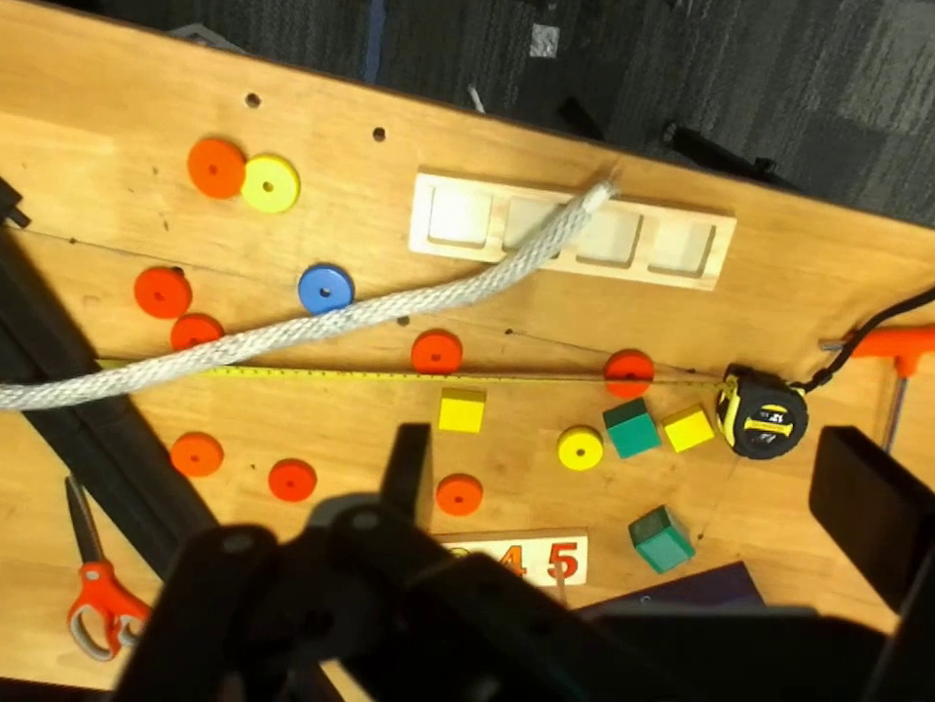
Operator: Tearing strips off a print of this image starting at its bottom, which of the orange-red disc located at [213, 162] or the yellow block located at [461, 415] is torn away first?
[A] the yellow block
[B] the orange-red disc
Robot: [A] the yellow block
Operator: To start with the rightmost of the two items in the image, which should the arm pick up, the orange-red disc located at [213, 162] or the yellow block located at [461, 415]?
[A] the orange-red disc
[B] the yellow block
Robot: [B] the yellow block
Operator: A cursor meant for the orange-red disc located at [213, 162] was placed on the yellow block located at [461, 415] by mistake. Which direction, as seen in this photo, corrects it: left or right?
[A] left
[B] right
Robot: [A] left
